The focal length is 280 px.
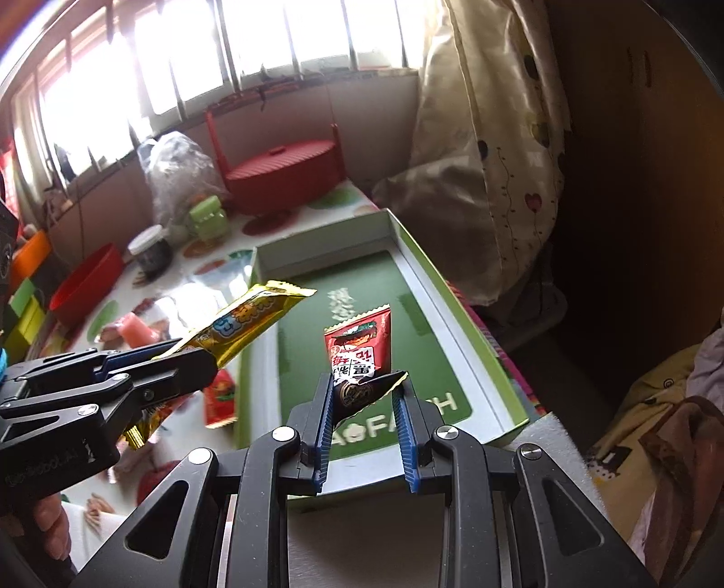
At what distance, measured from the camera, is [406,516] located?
0.377ft

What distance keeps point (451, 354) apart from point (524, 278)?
1.527 feet

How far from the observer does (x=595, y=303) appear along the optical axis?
1.949ft

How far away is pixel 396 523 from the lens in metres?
0.113

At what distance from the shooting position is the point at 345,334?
0.445 feet

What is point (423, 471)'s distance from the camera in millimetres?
65

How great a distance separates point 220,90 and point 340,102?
293 millimetres

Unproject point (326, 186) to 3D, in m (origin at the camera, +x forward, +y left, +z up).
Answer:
(0.442, 0.060, 0.207)

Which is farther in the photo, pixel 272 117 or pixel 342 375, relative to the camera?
pixel 272 117

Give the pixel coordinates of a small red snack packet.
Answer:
(360,344)

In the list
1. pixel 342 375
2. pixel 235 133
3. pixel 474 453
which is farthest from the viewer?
pixel 235 133

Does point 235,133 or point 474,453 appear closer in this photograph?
point 474,453

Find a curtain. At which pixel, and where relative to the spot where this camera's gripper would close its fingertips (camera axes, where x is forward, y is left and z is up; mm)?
[489, 158], offset (316, -249, 326)

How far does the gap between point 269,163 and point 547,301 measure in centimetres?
67.0

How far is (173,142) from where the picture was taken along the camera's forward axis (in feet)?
1.160

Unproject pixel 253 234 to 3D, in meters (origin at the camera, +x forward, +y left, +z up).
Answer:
(0.376, 0.157, 0.106)

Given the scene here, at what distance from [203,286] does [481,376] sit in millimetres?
311

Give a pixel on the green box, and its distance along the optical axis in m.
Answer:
(407, 358), 0.186 m

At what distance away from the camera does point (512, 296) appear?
0.537 meters

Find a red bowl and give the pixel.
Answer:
[86,285]

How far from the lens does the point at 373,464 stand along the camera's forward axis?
5.49 inches
